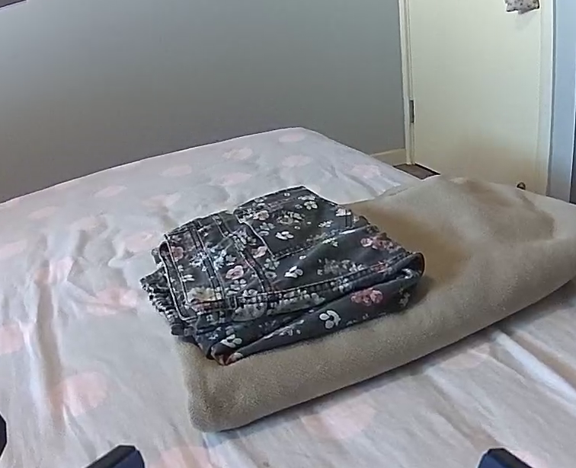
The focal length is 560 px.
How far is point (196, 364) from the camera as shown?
49.4 centimetres

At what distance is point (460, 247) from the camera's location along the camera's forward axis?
58.8cm

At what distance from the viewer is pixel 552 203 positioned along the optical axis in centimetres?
67.4

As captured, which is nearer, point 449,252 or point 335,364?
point 335,364

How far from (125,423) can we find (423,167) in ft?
6.858

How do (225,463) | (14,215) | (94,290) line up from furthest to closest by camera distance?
1. (14,215)
2. (94,290)
3. (225,463)

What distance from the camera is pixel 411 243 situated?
60.9 centimetres

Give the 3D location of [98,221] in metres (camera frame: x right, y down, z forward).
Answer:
(-0.344, -0.030, 0.987)

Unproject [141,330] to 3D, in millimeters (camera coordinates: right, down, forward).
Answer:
(-174, 111, 643)

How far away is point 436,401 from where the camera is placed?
0.473m

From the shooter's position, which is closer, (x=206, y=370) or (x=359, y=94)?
(x=206, y=370)

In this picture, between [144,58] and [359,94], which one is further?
[359,94]

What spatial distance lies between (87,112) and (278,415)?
1.637m

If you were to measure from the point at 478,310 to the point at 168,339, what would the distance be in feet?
1.121

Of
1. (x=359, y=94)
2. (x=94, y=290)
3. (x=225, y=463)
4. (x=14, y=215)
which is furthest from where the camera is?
(x=359, y=94)

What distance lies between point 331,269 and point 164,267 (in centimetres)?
18.8

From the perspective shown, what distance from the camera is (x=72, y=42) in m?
1.751

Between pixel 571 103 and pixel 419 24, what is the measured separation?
2.586 ft

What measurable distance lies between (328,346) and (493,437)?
17.1cm

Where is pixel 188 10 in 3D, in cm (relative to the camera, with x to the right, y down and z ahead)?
(-35.6, -80.4, 187.5)

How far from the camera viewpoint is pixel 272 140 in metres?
1.335

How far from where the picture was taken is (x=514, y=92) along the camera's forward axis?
178.0cm

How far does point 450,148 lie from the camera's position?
7.177 ft
